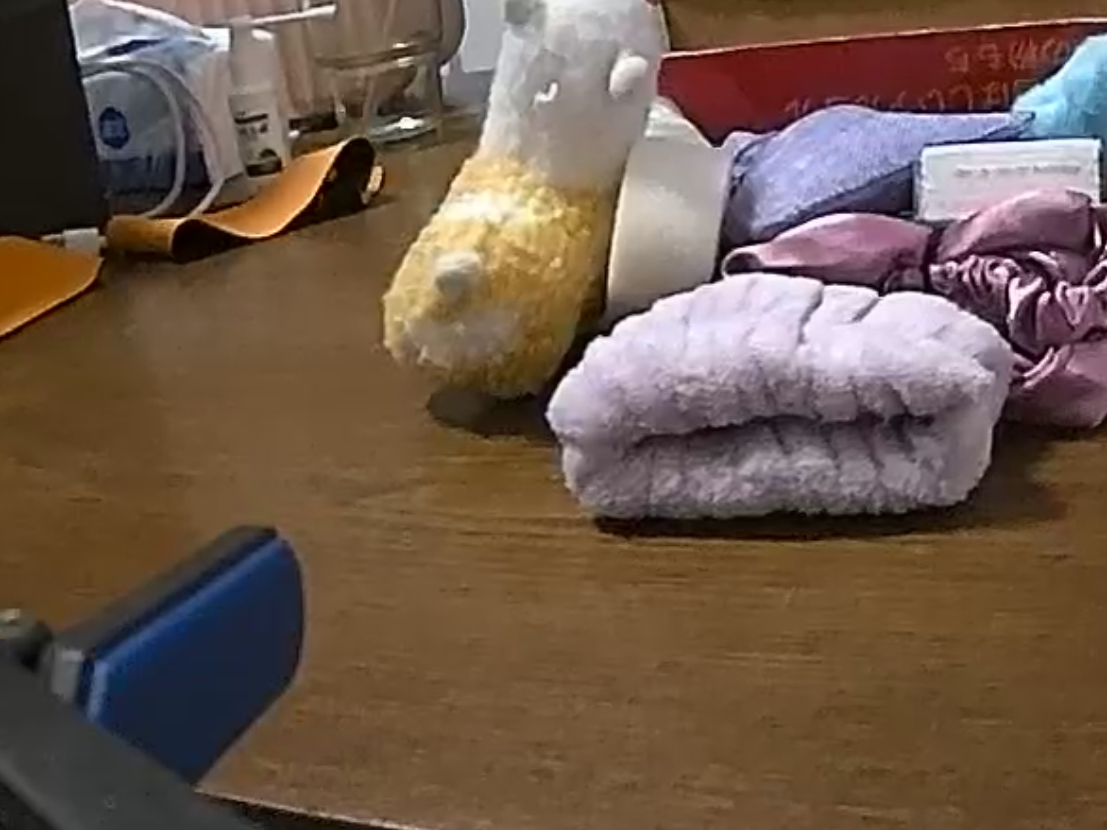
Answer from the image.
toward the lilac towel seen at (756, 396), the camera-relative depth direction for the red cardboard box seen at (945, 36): closer
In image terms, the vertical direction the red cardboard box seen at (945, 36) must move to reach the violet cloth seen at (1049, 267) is down.
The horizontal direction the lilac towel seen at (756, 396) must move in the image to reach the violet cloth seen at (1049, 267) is right.
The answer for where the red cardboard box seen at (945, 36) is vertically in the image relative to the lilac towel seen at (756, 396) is up.
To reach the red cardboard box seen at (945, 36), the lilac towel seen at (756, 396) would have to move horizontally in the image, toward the right.
